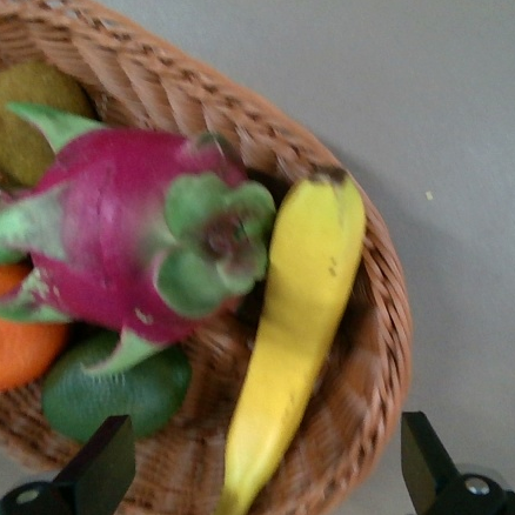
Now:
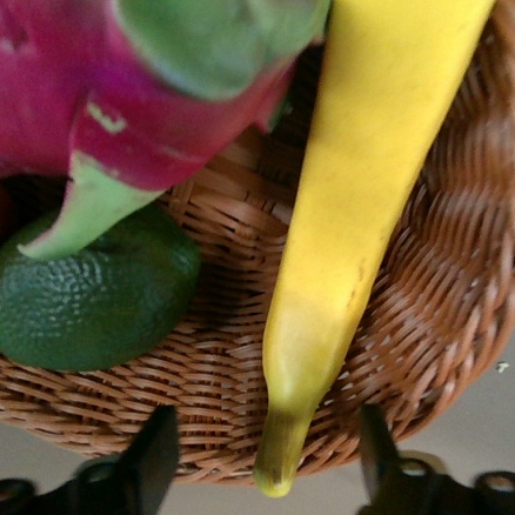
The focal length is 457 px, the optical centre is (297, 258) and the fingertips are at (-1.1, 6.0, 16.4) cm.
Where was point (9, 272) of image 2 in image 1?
[68, 376]
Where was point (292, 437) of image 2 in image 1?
[236, 509]
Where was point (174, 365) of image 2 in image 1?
[165, 448]
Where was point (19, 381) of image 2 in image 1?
[54, 448]
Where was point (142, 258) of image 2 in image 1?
[153, 373]
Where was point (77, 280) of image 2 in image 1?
[109, 386]
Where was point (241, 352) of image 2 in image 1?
[215, 443]
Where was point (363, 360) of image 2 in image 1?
[295, 457]
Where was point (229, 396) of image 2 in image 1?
[201, 476]
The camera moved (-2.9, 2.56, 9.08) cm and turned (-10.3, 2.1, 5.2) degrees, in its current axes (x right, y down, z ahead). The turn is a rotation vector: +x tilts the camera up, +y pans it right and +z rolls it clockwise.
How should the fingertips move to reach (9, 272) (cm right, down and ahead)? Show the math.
In image 1: (68, 376)
Lens distortion: small
Without the rotation = (68, 376) rotated by (10.3, -2.1, -5.2) degrees = (63, 313)
Disparity in x = 63 - 9 = 54 px
Pixels from centre = 63 - 297 = -234 px
Depth = (focal length · move right - pixels from centre · move ahead) / disparity = (457 · (-2.9) - (-234) · 9.08) / 54 = (-1325.3 - (-2124.72)) / 54 = 799.42 / 54 = 14.8 cm
Right of the camera = (x - centre x) · depth / focal length = (9 - 297) · 14.8 / 457 = -9.3 cm
Down from the camera = (y - centre y) · depth / focal length = (272 - 258) · 14.8 / 457 = 0.5 cm
Offset = (right, down, depth) - fingertips = (-9.3, 0.5, 14.8) - (-1.1, 6.0, 16.4) = (-8.2, -5.5, -1.6) cm
Between the fingers? no
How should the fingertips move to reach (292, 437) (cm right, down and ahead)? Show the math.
In image 1: (236, 509)
Lens distortion: small
Without the rotation = (236, 509) rotated by (10.3, -2.1, -5.2) degrees = (242, 416)
Disparity in x = 242 - 292 = -50 px
Pixels from centre = 242 - 297 = -55 px
Depth = (focal length · move right - pixels from centre · move ahead) / disparity = (457 · (-2.9) - (-55) · 9.08) / (-50) = (-1325.3 - (-499.4)) / (-50) = -825.9 / (-50) = 16.5 cm
Right of the camera = (x - centre x) · depth / focal length = (292 - 297) · 16.5 / 457 = -0.2 cm
Down from the camera = (y - centre y) · depth / focal length = (437 - 258) · 16.5 / 457 = 6.5 cm
Offset = (right, down, depth) - fingertips = (-0.2, 6.5, 16.5) - (-1.1, 6.0, 16.4) = (0.9, 0.5, 0.1) cm
Between the fingers? yes
